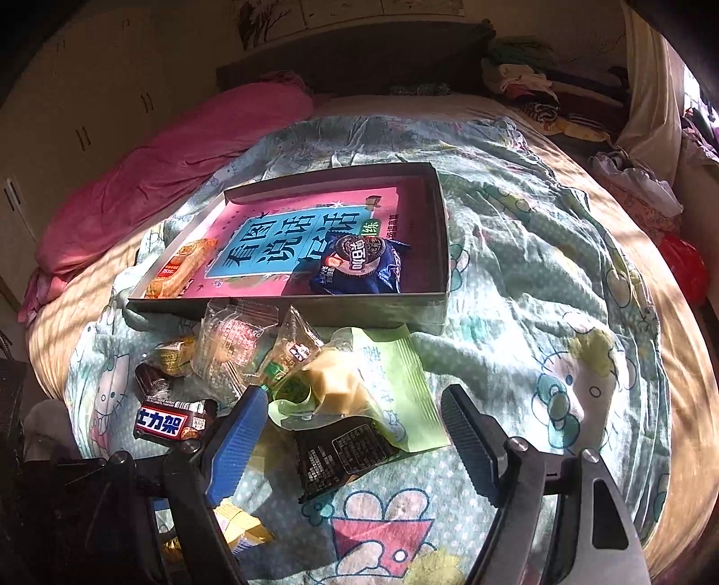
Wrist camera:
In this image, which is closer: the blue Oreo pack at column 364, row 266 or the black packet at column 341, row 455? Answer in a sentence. Of the blue Oreo pack at column 364, row 266 and the black packet at column 341, row 455, the lower depth value goes to the black packet.
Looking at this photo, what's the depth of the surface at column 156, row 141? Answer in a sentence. The distance between the camera and the surface at column 156, row 141 comes out to 50.8 cm.
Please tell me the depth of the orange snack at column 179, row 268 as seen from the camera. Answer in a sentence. From the look of it, the orange snack at column 179, row 268 is 24.1 cm from the camera.
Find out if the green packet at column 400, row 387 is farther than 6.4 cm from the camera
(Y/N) Y
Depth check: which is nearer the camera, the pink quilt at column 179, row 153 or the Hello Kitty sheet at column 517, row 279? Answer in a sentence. In the comparison between the pink quilt at column 179, row 153 and the Hello Kitty sheet at column 517, row 279, the closer to the camera is the Hello Kitty sheet.
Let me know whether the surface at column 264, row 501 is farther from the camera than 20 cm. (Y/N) N
